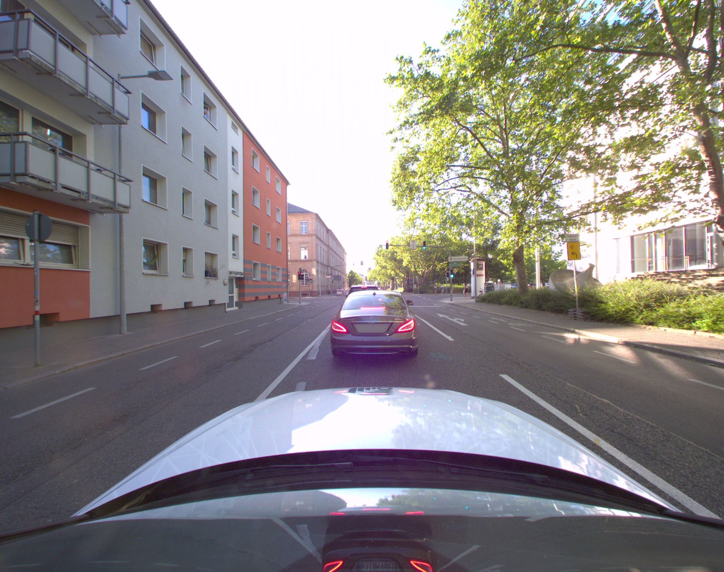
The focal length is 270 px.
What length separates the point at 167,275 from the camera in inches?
447

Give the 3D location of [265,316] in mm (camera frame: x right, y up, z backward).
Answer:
(-5926, -1830, -15803)

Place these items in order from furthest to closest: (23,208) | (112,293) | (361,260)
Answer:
(361,260) > (112,293) > (23,208)

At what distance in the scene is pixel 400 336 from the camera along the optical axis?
16.7 feet

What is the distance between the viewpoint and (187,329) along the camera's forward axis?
413 inches

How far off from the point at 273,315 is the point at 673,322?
16723 mm

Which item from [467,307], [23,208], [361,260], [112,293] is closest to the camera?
[23,208]

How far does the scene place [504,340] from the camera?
7.54 m

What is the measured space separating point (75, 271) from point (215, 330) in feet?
14.2

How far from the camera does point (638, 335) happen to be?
24.7ft

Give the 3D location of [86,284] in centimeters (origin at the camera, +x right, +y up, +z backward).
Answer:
(-842, 1, -813)

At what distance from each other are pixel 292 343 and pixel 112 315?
6.41 metres

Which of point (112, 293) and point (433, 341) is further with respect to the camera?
point (112, 293)

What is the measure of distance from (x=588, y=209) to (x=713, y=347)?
1123cm

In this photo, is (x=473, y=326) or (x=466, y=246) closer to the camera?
(x=473, y=326)

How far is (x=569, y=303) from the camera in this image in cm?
1185

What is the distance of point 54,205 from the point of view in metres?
7.35

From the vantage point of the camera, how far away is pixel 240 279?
1830 centimetres

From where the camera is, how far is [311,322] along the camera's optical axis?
12.1 m

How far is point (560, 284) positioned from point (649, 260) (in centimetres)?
1091

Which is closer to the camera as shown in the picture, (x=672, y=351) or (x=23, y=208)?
(x=672, y=351)

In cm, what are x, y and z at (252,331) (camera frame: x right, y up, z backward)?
(-421, -171, -994)

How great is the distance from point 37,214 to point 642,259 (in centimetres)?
3511
